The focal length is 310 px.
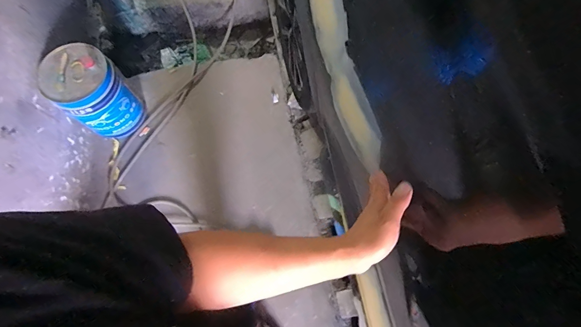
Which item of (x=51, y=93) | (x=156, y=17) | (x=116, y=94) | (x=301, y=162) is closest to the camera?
(x=51, y=93)

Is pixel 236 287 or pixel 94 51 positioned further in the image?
pixel 94 51

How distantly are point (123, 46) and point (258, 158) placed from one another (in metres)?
1.02

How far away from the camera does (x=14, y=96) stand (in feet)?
3.50

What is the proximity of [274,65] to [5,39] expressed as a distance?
102.4 centimetres

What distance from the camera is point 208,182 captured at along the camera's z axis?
1.47 meters

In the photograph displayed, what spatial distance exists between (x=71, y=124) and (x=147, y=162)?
0.34 m

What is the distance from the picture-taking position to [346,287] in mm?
1309

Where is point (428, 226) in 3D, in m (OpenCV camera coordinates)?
(0.195, 0.089, 0.440)

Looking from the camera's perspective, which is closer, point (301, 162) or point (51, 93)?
point (51, 93)

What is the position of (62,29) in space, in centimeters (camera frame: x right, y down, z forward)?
(-100.9, -59.1, 138.0)

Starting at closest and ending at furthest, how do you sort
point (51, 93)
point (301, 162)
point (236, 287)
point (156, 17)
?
point (236, 287) → point (51, 93) → point (301, 162) → point (156, 17)

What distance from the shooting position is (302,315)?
1289 mm

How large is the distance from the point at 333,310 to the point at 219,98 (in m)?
1.09

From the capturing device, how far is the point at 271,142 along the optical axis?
4.960ft

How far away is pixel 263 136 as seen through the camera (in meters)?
1.52

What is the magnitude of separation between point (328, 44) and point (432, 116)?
281 millimetres

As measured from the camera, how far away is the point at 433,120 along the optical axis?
1.367ft

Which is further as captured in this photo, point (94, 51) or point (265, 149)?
point (265, 149)

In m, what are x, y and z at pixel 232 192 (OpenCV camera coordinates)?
(-0.270, 0.134, 1.445)

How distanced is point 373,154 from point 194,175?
1148 millimetres

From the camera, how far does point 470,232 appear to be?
42.5 cm

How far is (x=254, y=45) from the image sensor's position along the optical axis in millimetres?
1871
